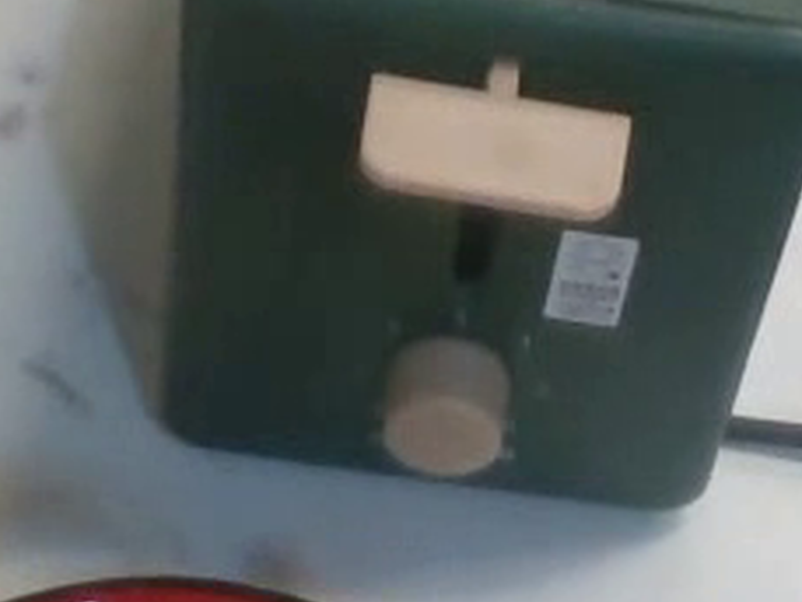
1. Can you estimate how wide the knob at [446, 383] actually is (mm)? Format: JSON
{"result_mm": 26}
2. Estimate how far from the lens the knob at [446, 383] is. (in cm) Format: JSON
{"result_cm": 46.2}
